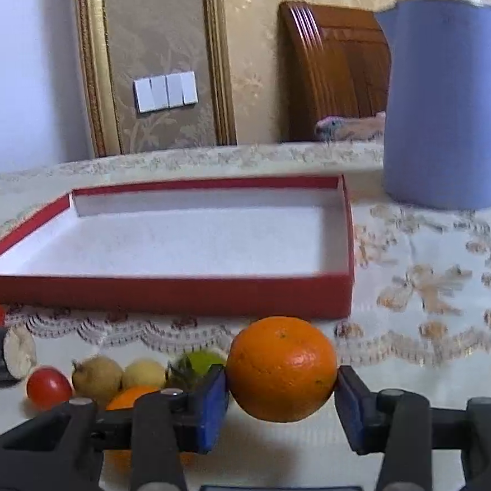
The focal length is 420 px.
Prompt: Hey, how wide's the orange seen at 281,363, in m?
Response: 0.036

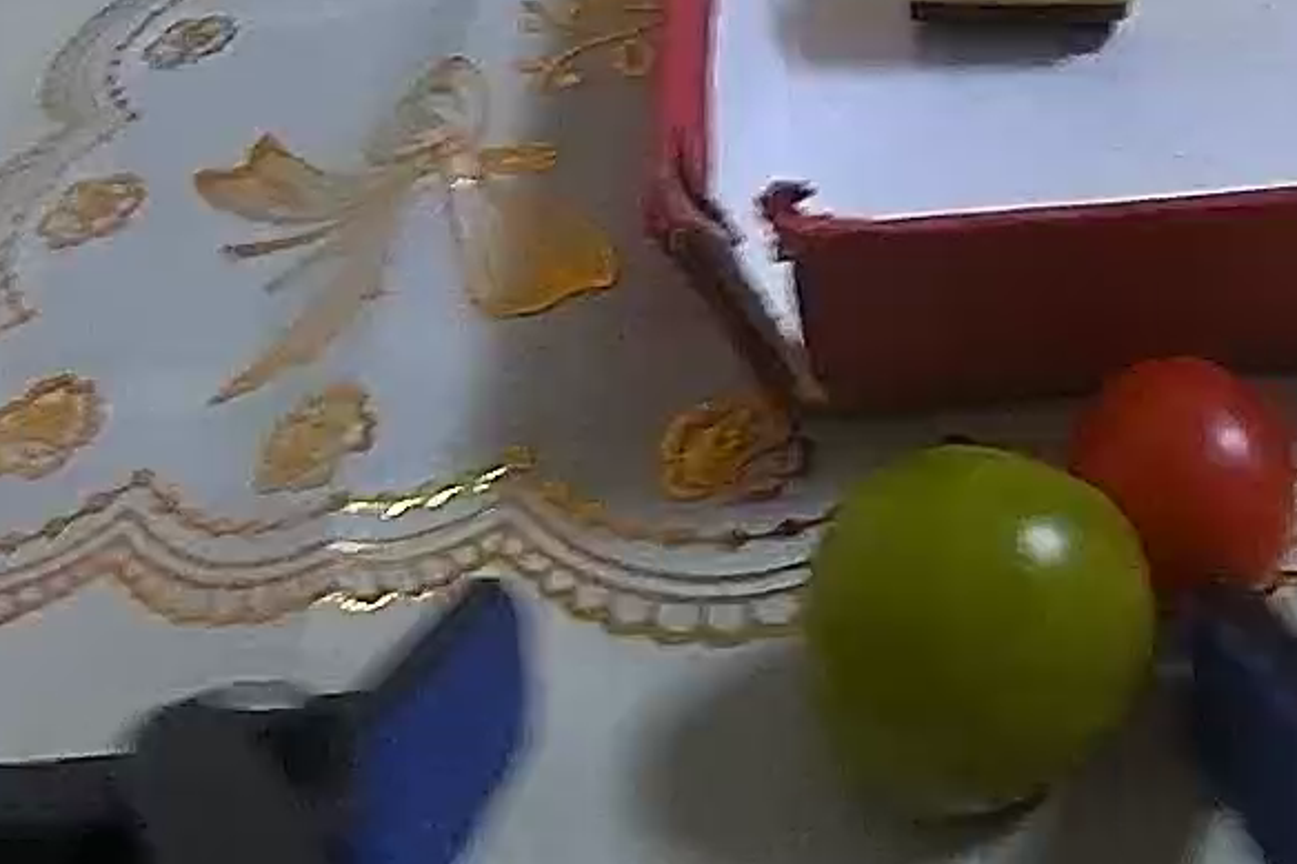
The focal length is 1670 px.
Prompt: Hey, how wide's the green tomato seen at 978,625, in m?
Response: 0.032

